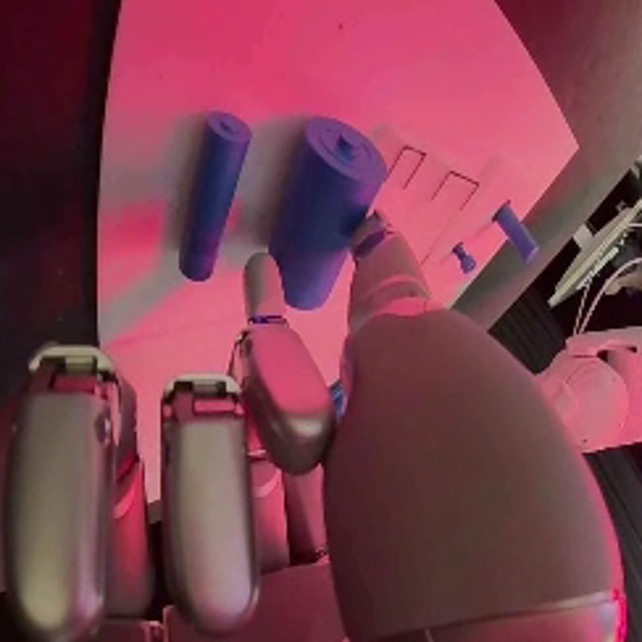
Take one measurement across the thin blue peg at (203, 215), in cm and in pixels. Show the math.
Physical size ≈ 4.9 cm
Edges: (186, 278), (231, 115)
Size in the image = √((231 − 186)² + (278 − 115)²) = 169 px
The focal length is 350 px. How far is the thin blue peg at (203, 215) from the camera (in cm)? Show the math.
Depth = focal length × physical size ÷ size in the image = 350 × 4.9 ÷ 169 = 10.1 cm
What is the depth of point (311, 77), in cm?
10.5
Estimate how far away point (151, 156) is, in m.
0.092
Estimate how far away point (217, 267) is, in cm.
14.5
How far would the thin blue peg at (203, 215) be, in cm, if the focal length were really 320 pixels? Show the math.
Depth = focal length × physical size ÷ size in the image = 320 × 4.9 ÷ 169 = 9.3 cm
